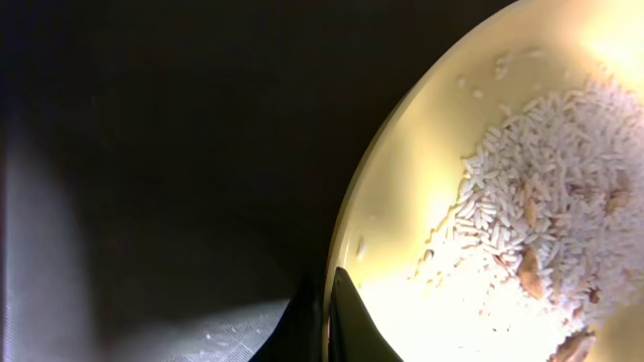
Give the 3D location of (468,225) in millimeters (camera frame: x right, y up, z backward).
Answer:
(51, -16, -112)

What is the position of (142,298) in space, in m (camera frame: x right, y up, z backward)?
(-0.047, -0.032, -0.087)

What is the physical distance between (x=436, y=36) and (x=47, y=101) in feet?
0.35

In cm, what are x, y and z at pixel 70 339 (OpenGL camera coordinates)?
(-6.4, -4.1, -8.3)

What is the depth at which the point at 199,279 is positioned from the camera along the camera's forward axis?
91 millimetres

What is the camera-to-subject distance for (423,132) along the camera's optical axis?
0.10m

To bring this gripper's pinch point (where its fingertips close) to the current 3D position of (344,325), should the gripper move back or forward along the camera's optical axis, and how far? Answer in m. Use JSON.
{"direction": "back", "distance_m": 0.029}

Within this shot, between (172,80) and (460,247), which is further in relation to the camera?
(460,247)

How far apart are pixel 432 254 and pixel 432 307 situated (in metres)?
0.02

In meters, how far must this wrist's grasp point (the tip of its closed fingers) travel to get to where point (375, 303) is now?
0.02

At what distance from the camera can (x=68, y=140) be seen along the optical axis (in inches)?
3.01

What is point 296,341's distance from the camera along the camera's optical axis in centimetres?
6.1

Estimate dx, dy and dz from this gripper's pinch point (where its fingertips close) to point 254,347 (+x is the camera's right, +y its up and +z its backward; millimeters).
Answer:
(-20, -16, -4)

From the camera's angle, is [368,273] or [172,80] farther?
[368,273]

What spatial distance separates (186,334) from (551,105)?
0.14 metres

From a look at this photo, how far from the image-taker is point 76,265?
81 millimetres

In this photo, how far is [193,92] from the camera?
0.08 m

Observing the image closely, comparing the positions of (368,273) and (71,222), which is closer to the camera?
(71,222)

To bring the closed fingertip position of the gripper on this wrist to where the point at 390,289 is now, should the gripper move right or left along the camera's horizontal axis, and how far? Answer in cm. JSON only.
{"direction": "right", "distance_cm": 2.3}

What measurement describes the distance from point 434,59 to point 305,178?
5.7 centimetres

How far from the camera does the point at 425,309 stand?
0.365ft

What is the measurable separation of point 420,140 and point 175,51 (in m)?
0.07

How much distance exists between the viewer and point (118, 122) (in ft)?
0.26

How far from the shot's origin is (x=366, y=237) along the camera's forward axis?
10.1 centimetres

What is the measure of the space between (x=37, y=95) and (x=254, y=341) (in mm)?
85
